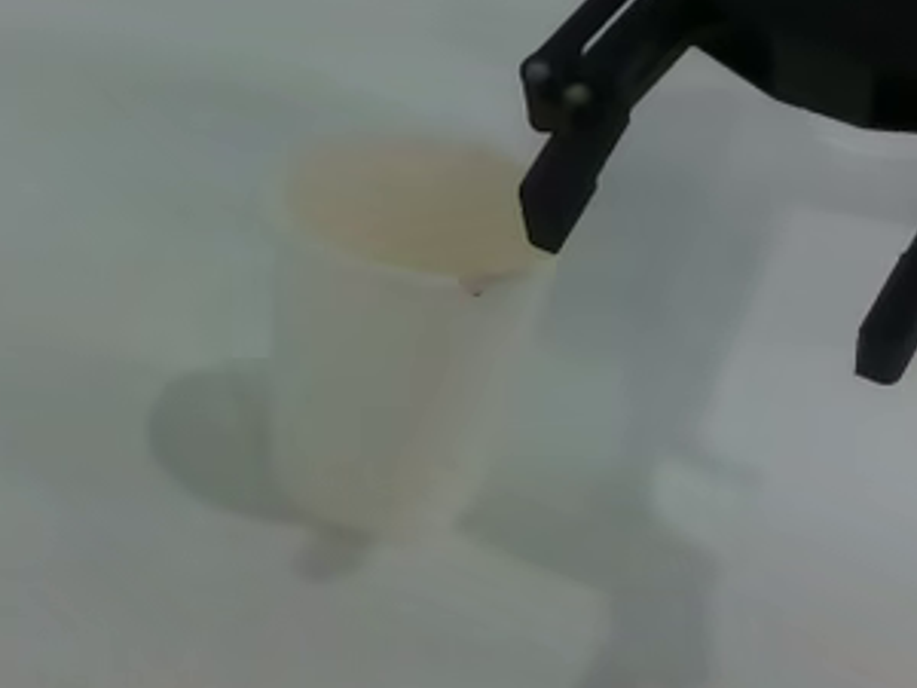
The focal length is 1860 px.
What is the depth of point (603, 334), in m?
0.541
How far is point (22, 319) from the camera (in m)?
0.515
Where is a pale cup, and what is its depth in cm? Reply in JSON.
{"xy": [405, 353], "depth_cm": 41.5}
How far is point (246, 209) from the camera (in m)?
0.579
